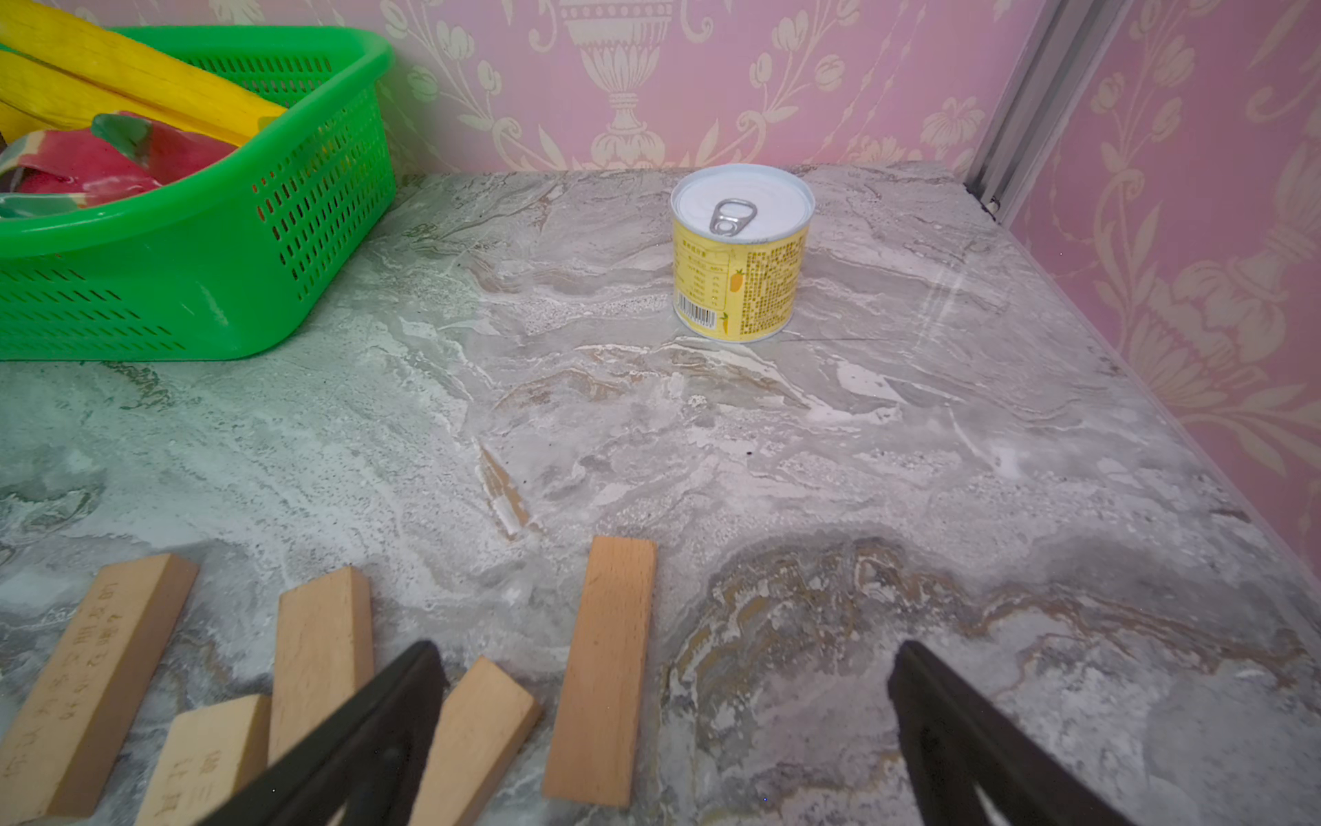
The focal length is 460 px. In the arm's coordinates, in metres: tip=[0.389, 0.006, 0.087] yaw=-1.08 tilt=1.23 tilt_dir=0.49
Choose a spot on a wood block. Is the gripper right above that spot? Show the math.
Wood block: pixel (594, 741)
Where the gripper would land: (665, 744)
Gap right in the picture ≈ -0.021 m
Gap up in the picture ≈ -0.001 m
Picture right, in the arm's axes = (cos(yaw), sin(yaw)) = (cos(-1.08), sin(-1.08)) = (0.471, -0.882)
Picture up, in the arm's axes = (-sin(yaw), cos(yaw)) = (0.882, 0.471)
Move = gap right × picture right + gap up × picture up = -0.021 × (0.471, -0.882) + (-0.001) × (0.882, 0.471) = (-0.011, 0.018) m
Target = tip + move = (0.389, 0.006) + (-0.011, 0.018) = (0.378, 0.024) m
Distance to move = √((-0.011)² + 0.018²) = 0.021 m
Lined up (within 0.02 m)? 0.021 ≥ 0.02, so no
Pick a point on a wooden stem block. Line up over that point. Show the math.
Wooden stem block: pixel (323, 626)
Where the gripper would land: (665, 744)
Gap right in the picture ≈ -0.117 m
Gap up in the picture ≈ 0.029 m
Picture right, in the arm's axes = (cos(yaw), sin(yaw)) = (cos(-1.08), sin(-1.08)) = (0.471, -0.882)
Picture up, in the arm's axes = (-sin(yaw), cos(yaw)) = (0.882, 0.471)
Move = gap right × picture right + gap up × picture up = -0.117 × (0.471, -0.882) + 0.029 × (0.882, 0.471) = (-0.030, 0.117) m
Target = tip + move = (0.389, 0.006) + (-0.030, 0.117) = (0.359, 0.123) m
Distance to move = √((-0.030)² + 0.117²) = 0.121 m
Lined up already (within 0.02 m)? 0.121 ≥ 0.02, so no
